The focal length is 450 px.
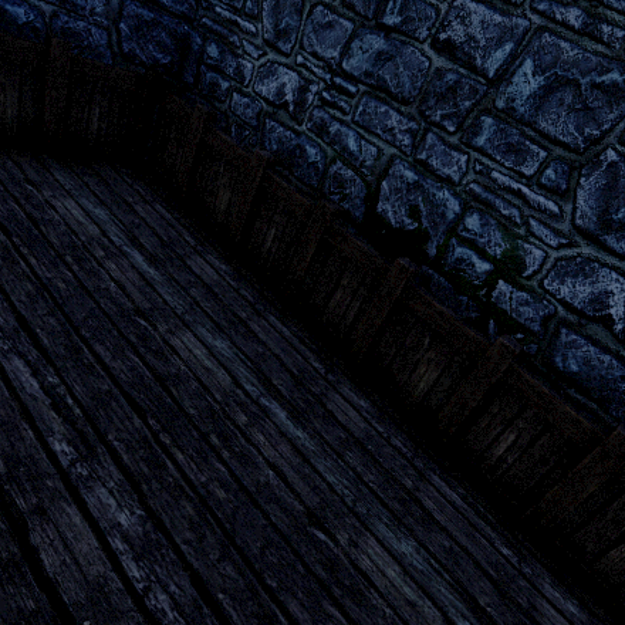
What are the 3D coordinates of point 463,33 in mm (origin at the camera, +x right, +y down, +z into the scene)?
(1135, -2052, 3443)

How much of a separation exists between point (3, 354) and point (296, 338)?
211 cm

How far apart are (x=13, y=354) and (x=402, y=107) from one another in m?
3.32

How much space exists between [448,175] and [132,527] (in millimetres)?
3221

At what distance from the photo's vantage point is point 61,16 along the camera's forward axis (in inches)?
182

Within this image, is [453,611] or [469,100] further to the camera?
[469,100]

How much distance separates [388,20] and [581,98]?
1.73m

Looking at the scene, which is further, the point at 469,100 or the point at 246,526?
the point at 469,100

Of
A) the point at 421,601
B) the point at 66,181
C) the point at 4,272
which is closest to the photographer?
the point at 421,601

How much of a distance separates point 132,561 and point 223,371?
149 centimetres

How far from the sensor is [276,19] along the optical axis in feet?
15.2

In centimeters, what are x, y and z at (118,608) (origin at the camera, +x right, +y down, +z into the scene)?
(-80, 124, 189)

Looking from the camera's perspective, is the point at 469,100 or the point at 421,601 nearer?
the point at 421,601

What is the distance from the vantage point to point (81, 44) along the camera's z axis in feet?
15.9

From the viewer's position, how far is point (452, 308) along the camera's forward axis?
147 inches

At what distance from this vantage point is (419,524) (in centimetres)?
284

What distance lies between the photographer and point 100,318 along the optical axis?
3334mm

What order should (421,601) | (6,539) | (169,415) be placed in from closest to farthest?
(6,539), (421,601), (169,415)

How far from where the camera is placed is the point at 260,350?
3.76 meters

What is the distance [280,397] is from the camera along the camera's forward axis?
3371 mm

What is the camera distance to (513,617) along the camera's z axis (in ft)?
8.26

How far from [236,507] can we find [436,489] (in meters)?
1.54

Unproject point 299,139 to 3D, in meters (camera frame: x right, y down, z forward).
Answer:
(-0.11, -1.67, 4.62)
